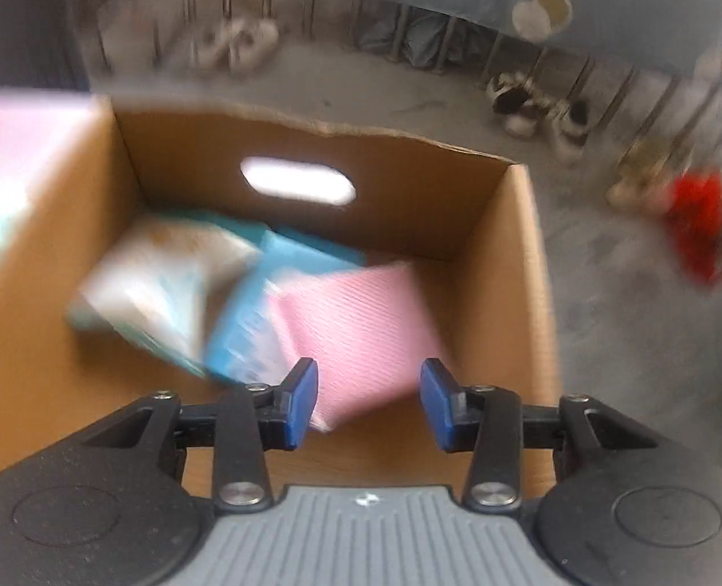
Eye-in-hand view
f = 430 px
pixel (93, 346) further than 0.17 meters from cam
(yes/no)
Yes

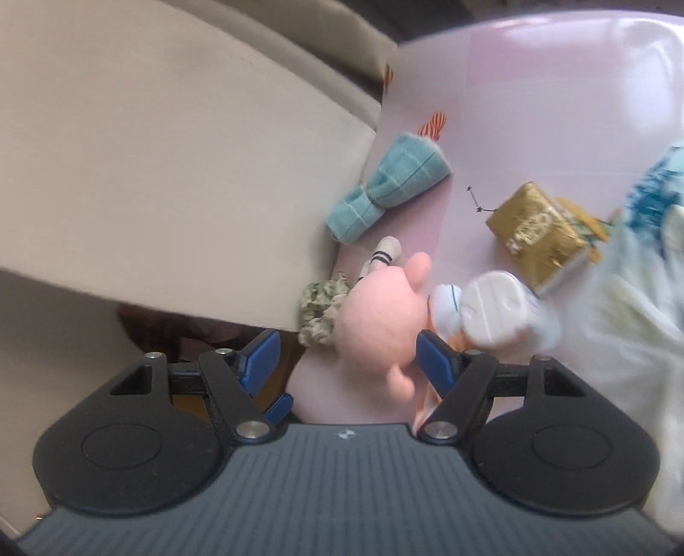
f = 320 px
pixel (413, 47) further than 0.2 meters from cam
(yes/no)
Yes

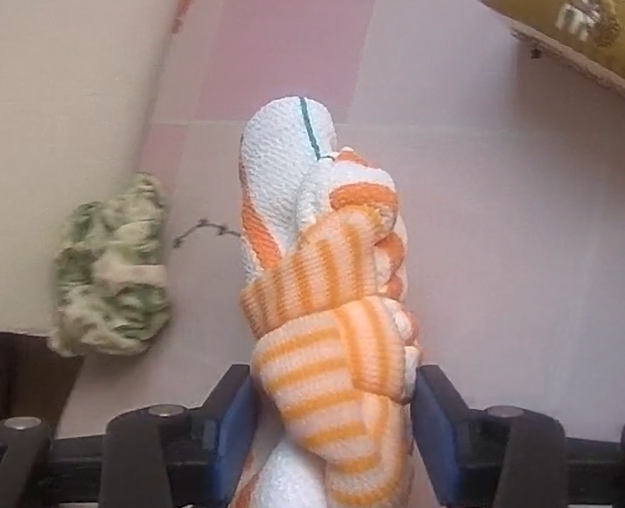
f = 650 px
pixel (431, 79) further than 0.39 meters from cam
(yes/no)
No

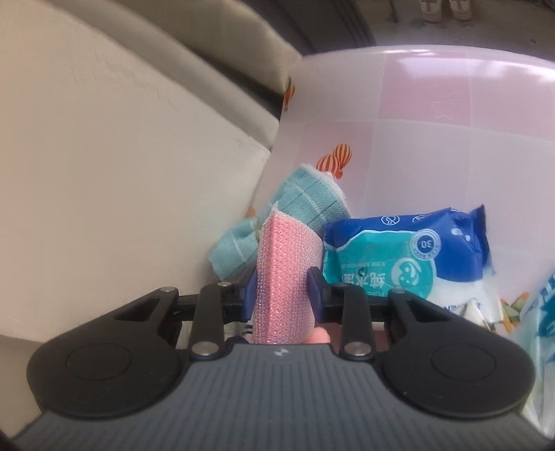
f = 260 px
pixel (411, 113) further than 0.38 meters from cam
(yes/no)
No

